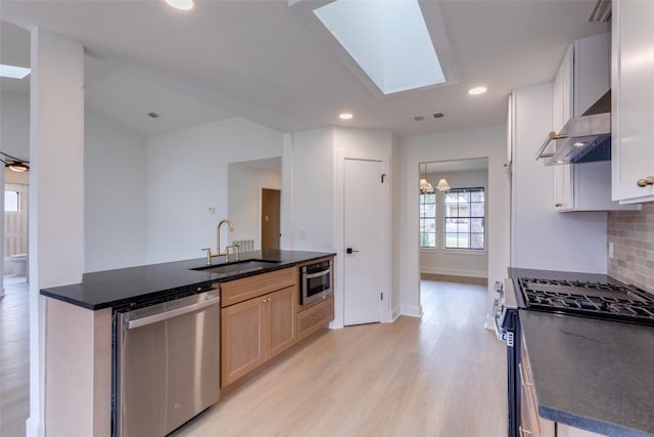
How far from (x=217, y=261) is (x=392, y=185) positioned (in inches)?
95.3

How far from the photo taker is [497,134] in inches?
144

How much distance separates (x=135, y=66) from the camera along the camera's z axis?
2.24 meters

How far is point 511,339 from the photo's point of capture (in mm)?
1519

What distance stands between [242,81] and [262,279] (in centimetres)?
166

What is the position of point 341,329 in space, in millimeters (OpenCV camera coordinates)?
(182, 1352, 3652)

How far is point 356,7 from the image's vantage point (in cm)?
213

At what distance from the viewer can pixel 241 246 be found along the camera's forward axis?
548 centimetres

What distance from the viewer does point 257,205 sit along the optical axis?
5848 millimetres

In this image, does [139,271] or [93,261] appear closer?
[139,271]

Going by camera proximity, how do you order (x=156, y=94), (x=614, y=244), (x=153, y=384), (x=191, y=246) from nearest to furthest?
(x=153, y=384) → (x=614, y=244) → (x=156, y=94) → (x=191, y=246)

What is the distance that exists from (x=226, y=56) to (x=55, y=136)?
1.16 meters

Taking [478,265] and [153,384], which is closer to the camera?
[153,384]

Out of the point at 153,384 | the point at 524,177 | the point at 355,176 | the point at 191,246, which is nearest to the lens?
the point at 153,384

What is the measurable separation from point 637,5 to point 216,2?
1775mm

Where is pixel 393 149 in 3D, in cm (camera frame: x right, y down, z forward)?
(91, -93, 406)

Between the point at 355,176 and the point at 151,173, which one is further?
the point at 151,173

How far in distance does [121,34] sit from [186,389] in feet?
7.31

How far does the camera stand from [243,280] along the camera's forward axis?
2330mm

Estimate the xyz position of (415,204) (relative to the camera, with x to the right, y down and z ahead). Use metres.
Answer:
(1.25, -0.20, 4.20)

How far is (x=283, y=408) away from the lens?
212cm

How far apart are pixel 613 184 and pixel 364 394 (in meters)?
2.04

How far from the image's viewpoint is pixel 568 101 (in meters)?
1.85
